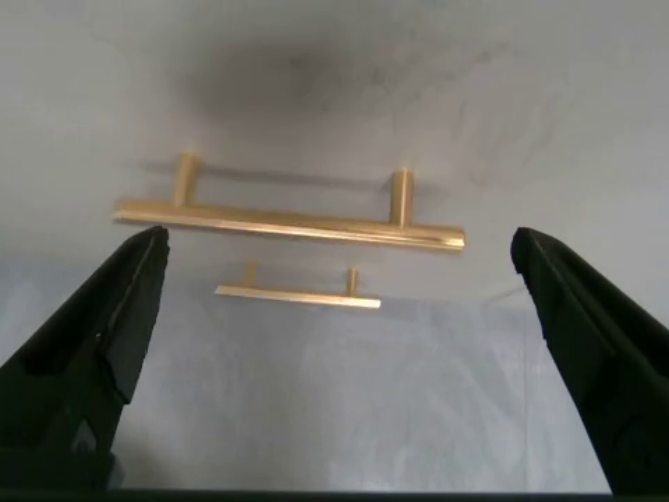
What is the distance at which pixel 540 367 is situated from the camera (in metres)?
0.61

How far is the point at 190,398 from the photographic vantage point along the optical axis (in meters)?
0.58

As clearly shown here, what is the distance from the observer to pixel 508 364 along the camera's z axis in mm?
613

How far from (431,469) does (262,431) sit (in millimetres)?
215

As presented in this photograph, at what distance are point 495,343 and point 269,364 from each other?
0.30 meters

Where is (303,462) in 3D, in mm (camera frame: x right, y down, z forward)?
(-40, 263, 573)

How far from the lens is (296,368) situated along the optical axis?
1.967 ft

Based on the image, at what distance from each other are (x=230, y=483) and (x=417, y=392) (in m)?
0.26

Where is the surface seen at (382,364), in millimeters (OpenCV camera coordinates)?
(62, 148, 605)

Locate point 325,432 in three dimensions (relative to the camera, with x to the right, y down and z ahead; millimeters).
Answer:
(-12, 230, 582)

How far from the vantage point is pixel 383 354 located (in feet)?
1.99

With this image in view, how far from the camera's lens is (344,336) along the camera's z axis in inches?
24.04

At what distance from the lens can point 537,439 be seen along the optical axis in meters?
0.59

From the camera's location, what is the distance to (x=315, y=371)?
600 millimetres

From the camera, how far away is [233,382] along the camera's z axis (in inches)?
23.30

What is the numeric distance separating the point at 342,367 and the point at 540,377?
10.11 inches

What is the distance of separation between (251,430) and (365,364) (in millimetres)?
167

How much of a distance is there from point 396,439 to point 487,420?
0.12 m
